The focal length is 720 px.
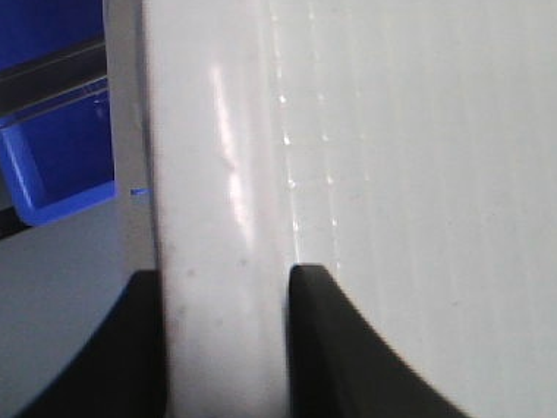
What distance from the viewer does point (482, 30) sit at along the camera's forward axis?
334 millimetres

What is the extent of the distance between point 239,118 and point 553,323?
0.936ft

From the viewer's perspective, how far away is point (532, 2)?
342 millimetres

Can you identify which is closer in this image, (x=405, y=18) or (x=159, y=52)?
(x=159, y=52)

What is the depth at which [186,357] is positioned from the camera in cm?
9.1

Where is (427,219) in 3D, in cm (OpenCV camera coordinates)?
(6.6, 0.4, 33.1)

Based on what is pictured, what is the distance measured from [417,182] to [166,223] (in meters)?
0.248

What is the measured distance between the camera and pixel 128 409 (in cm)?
8.0

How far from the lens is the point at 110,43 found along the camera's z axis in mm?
299

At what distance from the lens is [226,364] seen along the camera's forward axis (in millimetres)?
92

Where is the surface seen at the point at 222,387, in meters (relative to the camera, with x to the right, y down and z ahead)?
(-0.007, 0.022, 0.091)

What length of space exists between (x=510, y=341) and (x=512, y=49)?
0.433ft

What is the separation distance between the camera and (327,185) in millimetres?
316

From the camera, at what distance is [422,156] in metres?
0.329

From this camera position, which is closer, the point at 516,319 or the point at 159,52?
the point at 159,52

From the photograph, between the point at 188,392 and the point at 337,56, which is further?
the point at 337,56

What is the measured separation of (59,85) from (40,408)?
1.252 ft

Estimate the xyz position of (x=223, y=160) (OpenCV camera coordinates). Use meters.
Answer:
(-0.007, -0.006, 0.096)

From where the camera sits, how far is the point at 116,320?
9.9cm

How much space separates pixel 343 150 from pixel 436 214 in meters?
0.052
